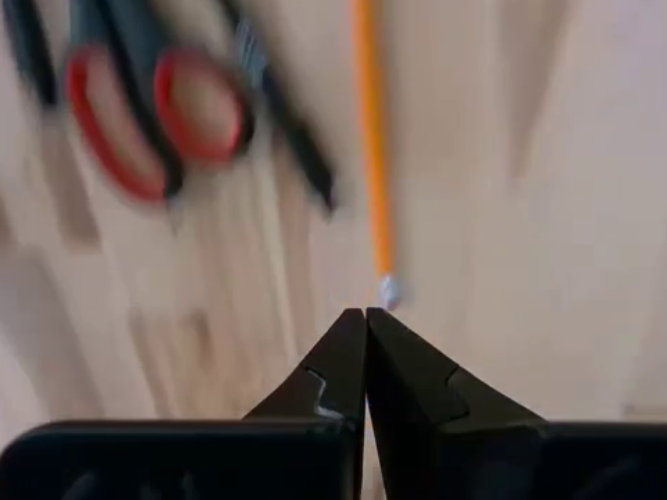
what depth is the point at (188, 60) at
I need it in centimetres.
Estimated at 18.0 centimetres.
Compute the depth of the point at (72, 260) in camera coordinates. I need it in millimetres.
219 millimetres from the camera.
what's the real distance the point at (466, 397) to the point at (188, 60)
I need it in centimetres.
I'd say 17.0 centimetres.
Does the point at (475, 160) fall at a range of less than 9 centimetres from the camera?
no
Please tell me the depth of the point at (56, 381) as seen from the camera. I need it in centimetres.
24.9 centimetres.
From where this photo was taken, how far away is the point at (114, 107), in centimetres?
It's 18.9 centimetres away.
